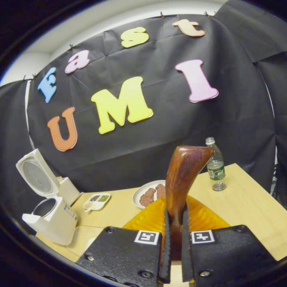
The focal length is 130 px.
depth of the wooden spoon seen at x=180, y=179
Give it in inches. Just the number.

3.3

So which is further, the small sauce dish seen at x=97, y=200 or the plate seen at x=136, y=198?

small sauce dish

What's the front-to-back distance from the spot at pixel x=188, y=164 to the bottle seen at x=215, y=165, relative to the camera? Give it in inches. Just the number.

11.5

Tell me the distance from the viewpoint to the spot at pixel x=209, y=81. Give it in inches. Just the number.

22.0

Estimate the camera's range to the spot at pixel x=162, y=102. Give it in inches. Just the number.

26.1

Distance, the wooden spoon seen at x=180, y=179 to the bottle seen at x=215, y=165? Give it in inches. Just the number.

14.3

What depth does the camera see the spot at pixel x=231, y=195 at? Give it in inches. Just the number.

13.1

